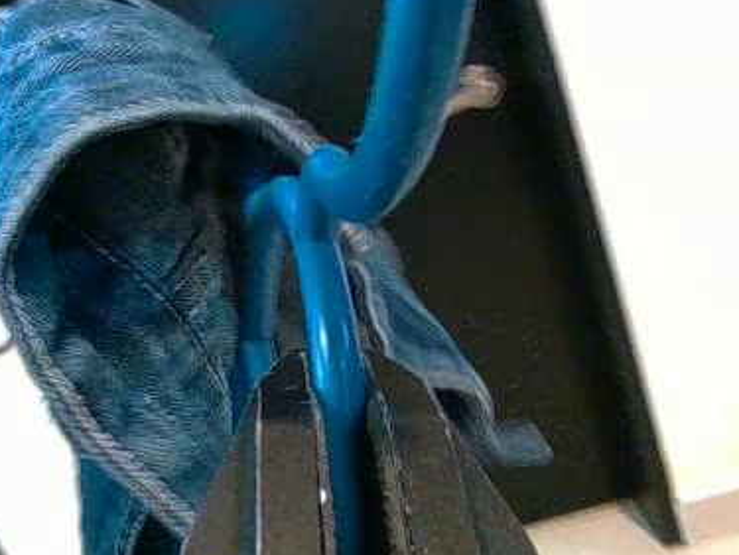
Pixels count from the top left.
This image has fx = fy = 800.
**Question:** Need depth of the blue bar at (328, 335) from the camera. (Unit: inches) Tell me briefly.
**Answer:** 3.6 inches from the camera.

**Question:** Check whether the distance from the camera to the surface at (101, 329) exceeds 11 inches. Write 1 for yes and 0 for no.
**Answer:** 0

**Question:** Which has the larger depth value, the surface at (207, 193) or the surface at (657, 388)? Tell me briefly.
**Answer:** The surface at (657, 388) is the farther one.

**Question:** At what distance from the camera does the surface at (499, 514) appear, in inches? Tell me briefly.
**Answer:** That's 3.0 inches.

**Question:** How far would I have to move to get from the surface at (101, 329) to the blue bar at (328, 335) in a straight line, in inches? Tell me briefly.
**Answer:** Approximately 2.7 inches.

**Question:** what's the real distance the surface at (499, 514) to the surface at (207, 193)
(Unit: inches) Tell me briefly.
**Answer:** I get 4.1 inches.

**Question:** I'm trying to figure out if the surface at (337, 414) or the surface at (174, 333) is closer to the camera. Which? Tell me briefly.
**Answer:** The surface at (337, 414).

